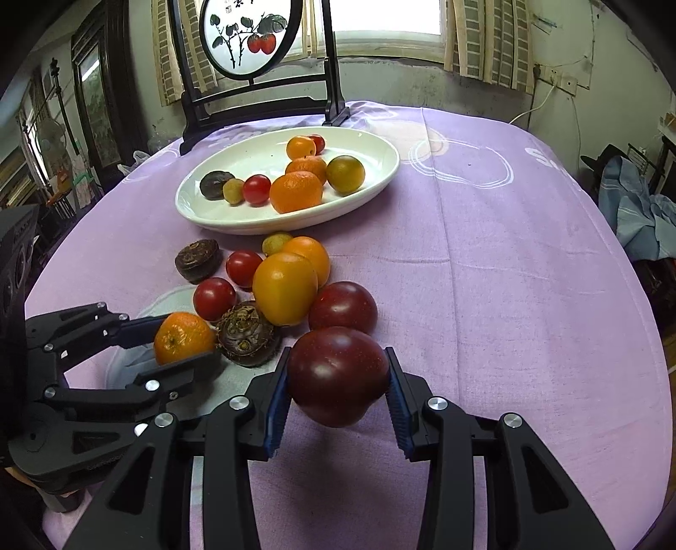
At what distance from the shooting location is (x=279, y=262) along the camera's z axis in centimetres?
13.9

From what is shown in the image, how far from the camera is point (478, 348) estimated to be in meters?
0.145

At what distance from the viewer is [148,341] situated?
13.9 centimetres

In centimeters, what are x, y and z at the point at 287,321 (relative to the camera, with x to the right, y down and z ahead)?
(-2.8, 1.8, 13.9)

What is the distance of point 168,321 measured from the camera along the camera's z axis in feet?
0.455

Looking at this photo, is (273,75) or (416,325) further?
(273,75)

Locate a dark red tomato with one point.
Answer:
[338, 375]

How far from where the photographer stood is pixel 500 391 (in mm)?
124

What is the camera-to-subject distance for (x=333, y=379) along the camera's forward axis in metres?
0.088

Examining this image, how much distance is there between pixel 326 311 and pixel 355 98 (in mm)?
1089

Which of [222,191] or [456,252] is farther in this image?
[222,191]

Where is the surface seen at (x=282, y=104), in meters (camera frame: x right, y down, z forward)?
(-0.114, -0.365, 0.416)

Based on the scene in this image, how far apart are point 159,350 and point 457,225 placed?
0.841 ft

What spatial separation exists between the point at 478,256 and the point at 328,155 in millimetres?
235

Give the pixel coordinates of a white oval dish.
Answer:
[380, 169]

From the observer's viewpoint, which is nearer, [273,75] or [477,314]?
[477,314]

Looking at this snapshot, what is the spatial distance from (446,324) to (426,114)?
46.6cm

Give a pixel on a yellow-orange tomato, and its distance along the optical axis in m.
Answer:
(285, 288), 0.134 m

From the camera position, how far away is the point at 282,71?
2.654ft

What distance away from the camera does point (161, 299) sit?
0.622 ft
